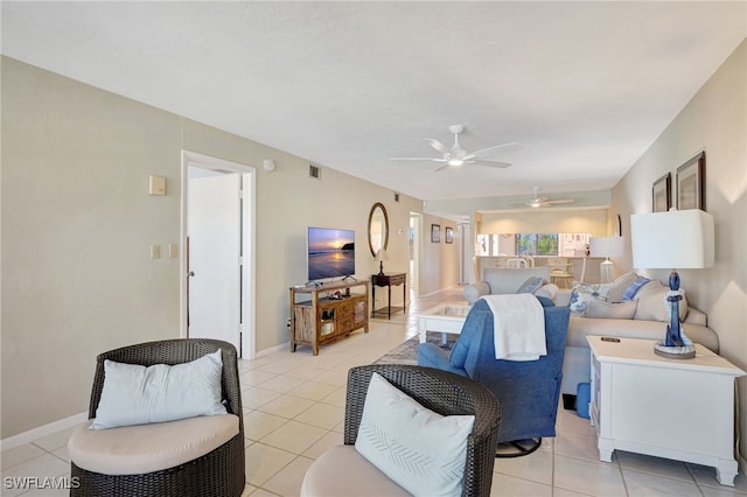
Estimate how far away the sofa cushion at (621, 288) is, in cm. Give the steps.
Edge pixels: (631, 271), (610, 302)
True size ≈ 37.9 cm
Size in the image = √((631 - 610)² + (302 - 271)²) = 37 px
Focal length ≈ 380 px
Distance from the camera = focal length × true size / size in the image = 380 × 37.9 / 37 = 389.2 cm
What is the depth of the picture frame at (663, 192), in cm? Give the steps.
Edge pixels: (666, 173), (666, 211)
True size ≈ 38.2 cm
Size in the image = 211 - 173 = 38 px
Distance from the camera = focal length × true size / size in the image = 380 × 38.2 / 38 = 382.0 cm
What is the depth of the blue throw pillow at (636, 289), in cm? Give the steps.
Edge pixels: (644, 277), (623, 300)
True size ≈ 29.9 cm
Size in the image = √((644 - 623)² + (300 - 277)²) = 31 px
Distance from the camera = focal length × true size / size in the image = 380 × 29.9 / 31 = 366.5 cm
